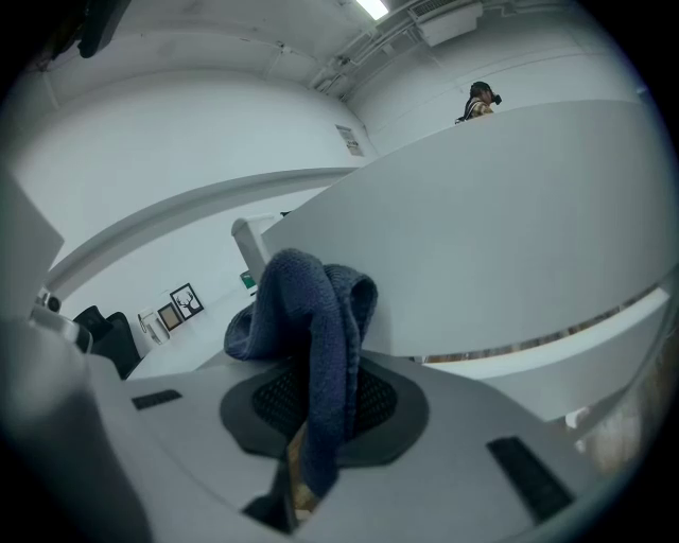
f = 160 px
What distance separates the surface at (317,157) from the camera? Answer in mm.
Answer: around 1524 mm
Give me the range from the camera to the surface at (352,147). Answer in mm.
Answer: around 2004 mm
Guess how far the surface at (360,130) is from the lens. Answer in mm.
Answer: around 2223 mm
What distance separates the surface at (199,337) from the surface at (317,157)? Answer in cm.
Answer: around 195.0 cm
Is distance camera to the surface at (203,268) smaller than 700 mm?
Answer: no
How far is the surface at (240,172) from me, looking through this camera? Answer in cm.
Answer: around 99.4 cm
